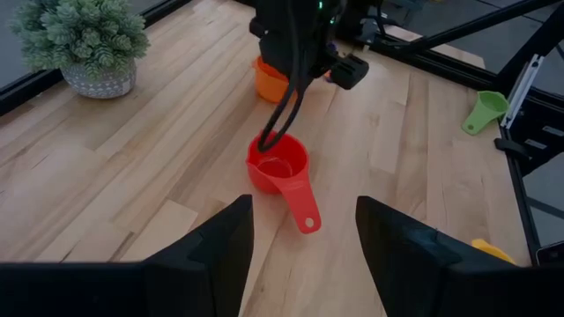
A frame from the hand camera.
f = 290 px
1. Quick one: is the red cup at pixel (x=278, y=166) leftward of the tool tip?
Yes
2. Along the line the hand is pointing, how far ahead of the fingertips does the red cup at pixel (x=278, y=166) lie (mm)? Tell me briefly.
278 mm more.
